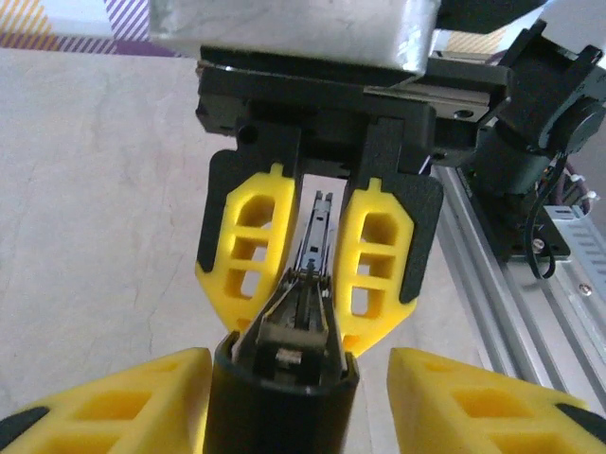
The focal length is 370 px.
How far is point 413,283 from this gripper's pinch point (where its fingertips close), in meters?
0.043

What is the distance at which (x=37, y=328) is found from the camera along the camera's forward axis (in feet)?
0.860

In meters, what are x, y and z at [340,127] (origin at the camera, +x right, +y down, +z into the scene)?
(0.014, -0.032, 0.118)

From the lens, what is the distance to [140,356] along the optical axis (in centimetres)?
25.6

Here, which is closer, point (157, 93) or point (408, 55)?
point (408, 55)

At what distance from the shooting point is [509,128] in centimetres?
32.4

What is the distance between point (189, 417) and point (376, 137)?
86mm

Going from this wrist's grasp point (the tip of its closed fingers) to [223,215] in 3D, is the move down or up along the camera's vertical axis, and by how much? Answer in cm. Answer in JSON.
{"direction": "up", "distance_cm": 3.9}

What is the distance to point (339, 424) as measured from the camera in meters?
0.070

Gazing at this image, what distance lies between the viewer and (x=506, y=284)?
321 mm

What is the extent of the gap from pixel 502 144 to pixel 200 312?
0.306m

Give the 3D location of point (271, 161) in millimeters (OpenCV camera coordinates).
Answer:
(-8, -20, 113)

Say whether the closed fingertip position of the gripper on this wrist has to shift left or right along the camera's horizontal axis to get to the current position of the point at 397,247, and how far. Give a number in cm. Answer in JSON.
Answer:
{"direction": "right", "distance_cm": 2.9}

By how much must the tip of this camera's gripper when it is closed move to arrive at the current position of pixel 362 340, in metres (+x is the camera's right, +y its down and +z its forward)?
(0.020, 0.000, 0.024)

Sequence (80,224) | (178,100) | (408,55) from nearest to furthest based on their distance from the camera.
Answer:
(408,55), (80,224), (178,100)

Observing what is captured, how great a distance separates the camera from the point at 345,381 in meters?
0.071

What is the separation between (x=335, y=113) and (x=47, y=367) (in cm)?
25.8

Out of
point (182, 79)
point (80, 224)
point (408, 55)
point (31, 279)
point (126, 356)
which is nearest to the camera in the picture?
point (408, 55)

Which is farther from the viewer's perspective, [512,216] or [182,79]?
[182,79]

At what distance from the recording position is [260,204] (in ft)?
0.385

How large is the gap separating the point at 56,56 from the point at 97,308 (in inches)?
16.20

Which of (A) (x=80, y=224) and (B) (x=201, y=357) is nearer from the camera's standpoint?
(B) (x=201, y=357)

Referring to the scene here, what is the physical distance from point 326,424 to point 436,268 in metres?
0.283

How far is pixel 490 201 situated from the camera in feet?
1.205

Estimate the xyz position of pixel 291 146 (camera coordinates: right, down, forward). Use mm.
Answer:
(-2, -25, 113)

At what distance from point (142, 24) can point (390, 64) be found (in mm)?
636

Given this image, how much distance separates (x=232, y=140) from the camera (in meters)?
0.416
